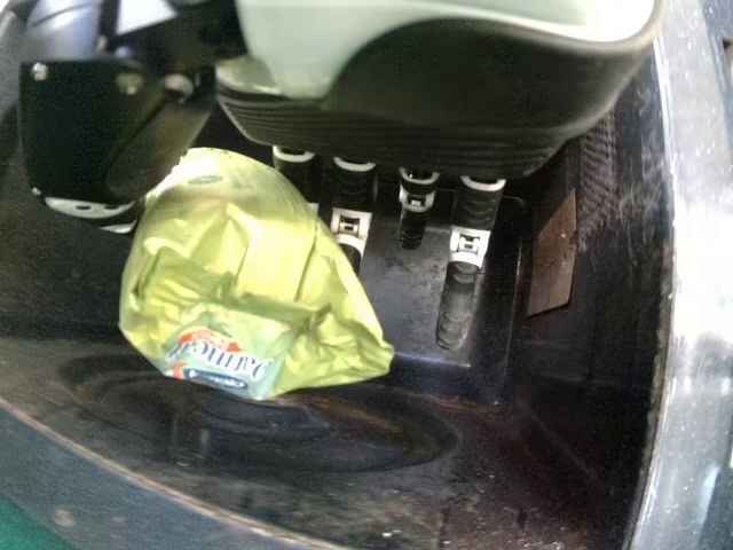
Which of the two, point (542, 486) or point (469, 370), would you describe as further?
point (469, 370)

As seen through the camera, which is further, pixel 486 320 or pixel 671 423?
pixel 486 320

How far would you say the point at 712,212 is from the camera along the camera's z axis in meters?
0.080

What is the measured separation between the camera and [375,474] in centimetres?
13.5

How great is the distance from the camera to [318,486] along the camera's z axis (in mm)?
117

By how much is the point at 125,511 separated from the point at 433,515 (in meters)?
0.087

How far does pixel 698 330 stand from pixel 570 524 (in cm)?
6.6

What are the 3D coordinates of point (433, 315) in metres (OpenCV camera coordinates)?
(0.046, 0.062, 0.375)

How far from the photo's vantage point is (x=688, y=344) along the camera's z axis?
0.247 feet

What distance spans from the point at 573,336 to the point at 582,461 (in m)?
0.058

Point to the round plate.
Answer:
(378, 440)

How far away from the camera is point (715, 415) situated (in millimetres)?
70

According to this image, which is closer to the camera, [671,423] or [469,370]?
[671,423]

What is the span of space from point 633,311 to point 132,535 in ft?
0.488

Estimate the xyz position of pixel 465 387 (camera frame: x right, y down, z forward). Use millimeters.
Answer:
(71, 121, 344)

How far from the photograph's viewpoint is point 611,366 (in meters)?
0.109

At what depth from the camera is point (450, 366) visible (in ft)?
1.184

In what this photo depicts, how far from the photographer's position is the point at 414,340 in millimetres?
374
